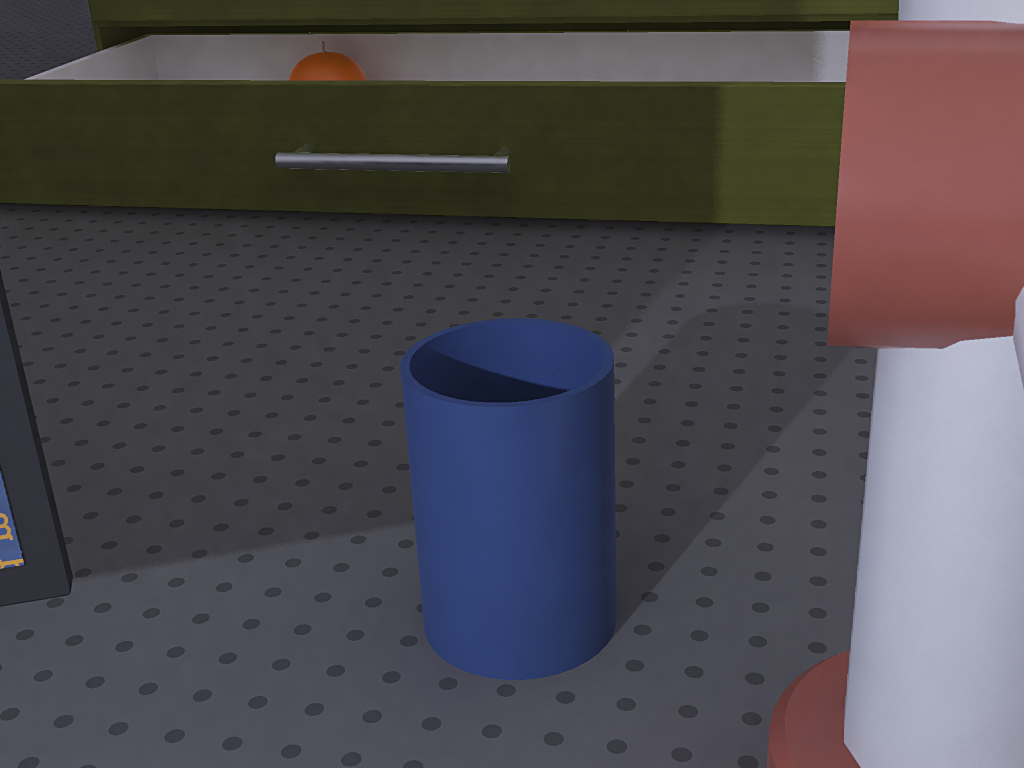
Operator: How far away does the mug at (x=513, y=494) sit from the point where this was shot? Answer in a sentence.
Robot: From where the picture was taken, the mug at (x=513, y=494) is about 0.386 m away.
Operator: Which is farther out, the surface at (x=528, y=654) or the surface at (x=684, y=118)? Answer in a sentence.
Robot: Between the surface at (x=528, y=654) and the surface at (x=684, y=118), the greater distance from the camera belongs to the surface at (x=684, y=118).
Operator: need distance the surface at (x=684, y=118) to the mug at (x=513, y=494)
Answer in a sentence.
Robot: Going straight from the surface at (x=684, y=118) to the mug at (x=513, y=494) covers 0.474 m.
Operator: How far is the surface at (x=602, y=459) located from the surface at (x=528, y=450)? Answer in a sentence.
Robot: Taking depth into account, the surface at (x=602, y=459) and the surface at (x=528, y=450) are 0.032 m apart.
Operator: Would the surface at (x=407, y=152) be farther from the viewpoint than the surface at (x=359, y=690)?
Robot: yes
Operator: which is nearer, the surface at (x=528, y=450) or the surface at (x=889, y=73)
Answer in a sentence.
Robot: Measured from the camera, the closer of the surface at (x=528, y=450) and the surface at (x=889, y=73) is the surface at (x=889, y=73).
